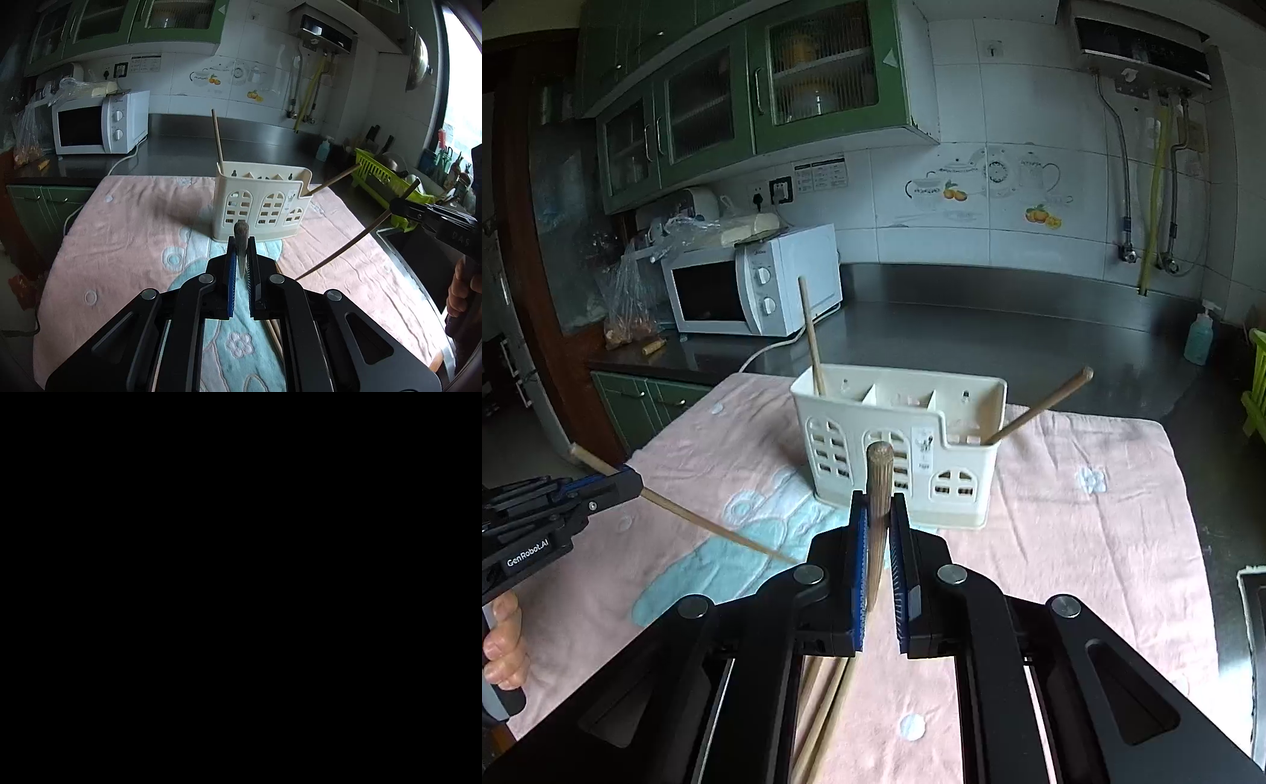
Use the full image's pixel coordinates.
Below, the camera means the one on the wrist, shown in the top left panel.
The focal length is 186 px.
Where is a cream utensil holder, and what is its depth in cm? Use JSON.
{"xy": [261, 208], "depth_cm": 33.0}
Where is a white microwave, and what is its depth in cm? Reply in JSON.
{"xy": [99, 124], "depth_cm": 52.5}
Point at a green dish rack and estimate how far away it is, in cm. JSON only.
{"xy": [382, 180], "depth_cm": 62.7}
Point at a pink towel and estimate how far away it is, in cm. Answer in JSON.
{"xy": [127, 229], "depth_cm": 32.4}
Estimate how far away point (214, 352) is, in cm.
17.7
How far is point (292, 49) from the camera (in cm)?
81.6
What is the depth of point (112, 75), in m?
0.67
